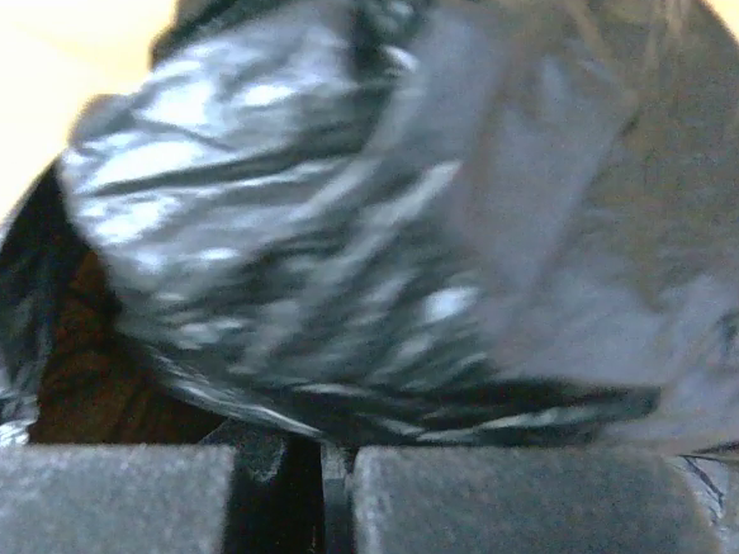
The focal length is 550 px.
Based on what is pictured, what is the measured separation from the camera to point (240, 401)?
0.082 meters

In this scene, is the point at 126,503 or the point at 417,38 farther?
the point at 417,38

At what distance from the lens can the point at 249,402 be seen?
8.3 centimetres

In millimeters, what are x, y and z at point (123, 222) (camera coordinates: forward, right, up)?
(71, -33, 7)

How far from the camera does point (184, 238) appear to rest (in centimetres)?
7.1

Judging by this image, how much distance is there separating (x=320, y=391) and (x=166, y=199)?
3.4 cm

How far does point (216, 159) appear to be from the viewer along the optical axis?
0.069 meters

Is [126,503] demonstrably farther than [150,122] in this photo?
No

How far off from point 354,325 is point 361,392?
0.038 feet

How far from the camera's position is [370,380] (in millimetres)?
80

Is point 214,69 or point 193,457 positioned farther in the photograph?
point 214,69

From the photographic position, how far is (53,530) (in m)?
0.029

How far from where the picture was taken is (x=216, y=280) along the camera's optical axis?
72 millimetres

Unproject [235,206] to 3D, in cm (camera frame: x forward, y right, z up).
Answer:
(7.0, -1.7, 0.9)

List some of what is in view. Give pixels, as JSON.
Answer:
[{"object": "trash bags", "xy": [383, 209]}]

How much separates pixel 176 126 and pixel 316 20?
2.2 centimetres

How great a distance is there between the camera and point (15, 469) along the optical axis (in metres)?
0.031
